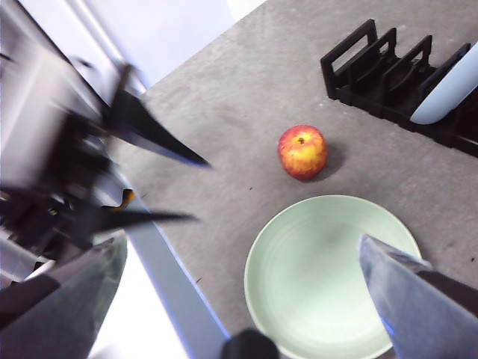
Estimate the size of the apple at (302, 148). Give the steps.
Actual span ≈ 7.7 cm
Edges: (302, 125), (302, 179)
Span in the image = 179 − 125 = 54 px
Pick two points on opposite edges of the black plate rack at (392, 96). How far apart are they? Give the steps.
Actual span ≈ 12.6 cm
Edges: (394, 122), (424, 37)
Span in the image = √((424 − 394)² + (122 − 37)²) = 90 px
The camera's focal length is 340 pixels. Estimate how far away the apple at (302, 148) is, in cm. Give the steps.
Depth = focal length × actual span ÷ span in the image = 340 × 7.7 ÷ 54 = 48.5 cm
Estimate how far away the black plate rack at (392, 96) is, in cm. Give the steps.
Depth = focal length × actual span ÷ span in the image = 340 × 12.6 ÷ 90 = 47.6 cm
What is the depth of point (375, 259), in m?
0.119
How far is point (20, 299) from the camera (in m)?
0.081
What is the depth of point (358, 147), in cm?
50.2
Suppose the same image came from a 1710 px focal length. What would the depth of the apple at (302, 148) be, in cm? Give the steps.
Depth = focal length × actual span ÷ span in the image = 1710 × 7.7 ÷ 54 = 243.8 cm
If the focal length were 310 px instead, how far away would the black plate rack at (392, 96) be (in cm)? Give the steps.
Depth = focal length × actual span ÷ span in the image = 310 × 12.6 ÷ 90 = 43.4 cm
